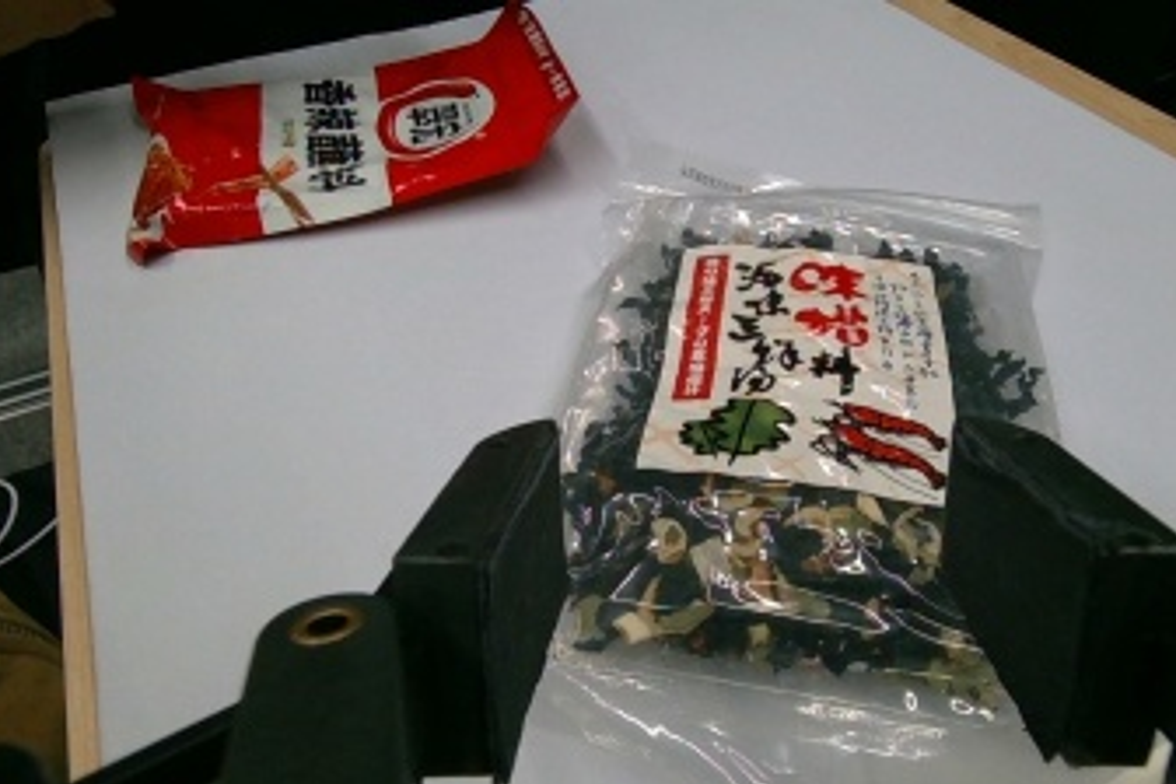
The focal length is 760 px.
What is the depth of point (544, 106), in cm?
37.5
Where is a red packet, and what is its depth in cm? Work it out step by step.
Pixel: (278, 155)
Edge pixels: (144, 169), (572, 81)
Size in the image = √((572 − 144)² + (169 − 81)²) = 437 px
True size ≈ 20.5 cm
Depth = focal length × true size / size in the image = 760 × 20.5 / 437 = 35.7 cm
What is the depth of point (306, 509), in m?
0.253
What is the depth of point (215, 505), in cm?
25.4
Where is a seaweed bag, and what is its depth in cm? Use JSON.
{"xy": [813, 323], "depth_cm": 27.6}
